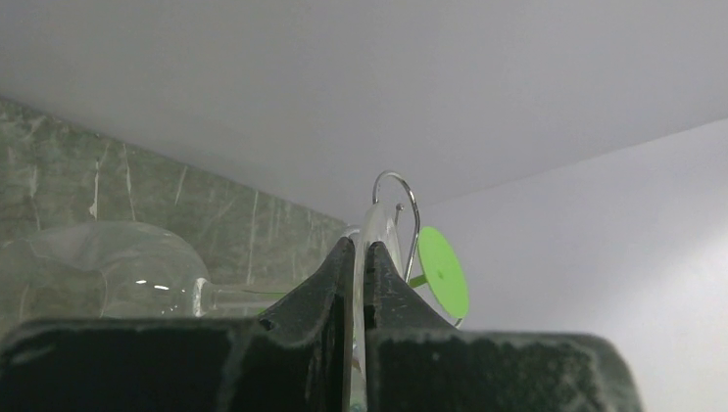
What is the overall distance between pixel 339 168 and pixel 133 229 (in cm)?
32.2

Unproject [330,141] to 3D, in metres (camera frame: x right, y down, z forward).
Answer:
(-0.047, -0.092, 0.604)

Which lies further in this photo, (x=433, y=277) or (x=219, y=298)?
(x=219, y=298)

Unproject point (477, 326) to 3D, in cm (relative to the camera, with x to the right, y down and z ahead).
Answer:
(24.0, 25.4, 88.6)

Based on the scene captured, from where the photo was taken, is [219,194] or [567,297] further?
[567,297]

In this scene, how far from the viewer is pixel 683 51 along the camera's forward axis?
1.729 feet

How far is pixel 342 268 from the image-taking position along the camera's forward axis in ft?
0.365

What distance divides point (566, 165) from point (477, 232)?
0.233 meters

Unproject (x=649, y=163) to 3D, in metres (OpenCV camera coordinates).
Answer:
(0.561, -0.083, 0.800)

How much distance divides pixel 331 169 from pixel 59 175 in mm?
370

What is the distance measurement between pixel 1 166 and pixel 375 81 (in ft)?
1.199

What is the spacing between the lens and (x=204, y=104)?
0.473 metres

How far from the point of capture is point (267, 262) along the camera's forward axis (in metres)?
0.690

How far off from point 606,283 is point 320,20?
729mm

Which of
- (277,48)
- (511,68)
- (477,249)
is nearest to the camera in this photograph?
(277,48)

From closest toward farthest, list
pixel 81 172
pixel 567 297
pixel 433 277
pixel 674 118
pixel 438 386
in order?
1. pixel 438 386
2. pixel 433 277
3. pixel 81 172
4. pixel 674 118
5. pixel 567 297

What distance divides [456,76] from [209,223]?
1.255 ft

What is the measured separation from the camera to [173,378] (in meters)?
0.033

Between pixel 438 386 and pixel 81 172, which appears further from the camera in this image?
pixel 81 172

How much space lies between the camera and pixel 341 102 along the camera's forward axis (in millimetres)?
515

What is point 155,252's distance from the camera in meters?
0.498

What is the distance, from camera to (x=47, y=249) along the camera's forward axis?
1.304 ft

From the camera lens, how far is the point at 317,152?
2.064 feet
